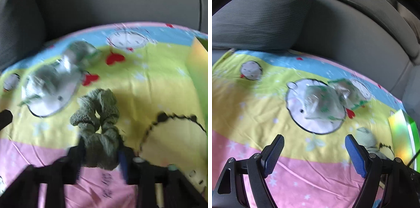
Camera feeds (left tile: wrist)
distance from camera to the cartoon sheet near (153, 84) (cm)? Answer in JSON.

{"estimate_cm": 16.7}

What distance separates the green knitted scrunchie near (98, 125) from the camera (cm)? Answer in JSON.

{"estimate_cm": 12.1}

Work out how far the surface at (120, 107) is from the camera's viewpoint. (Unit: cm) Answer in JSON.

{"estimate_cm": 15.8}

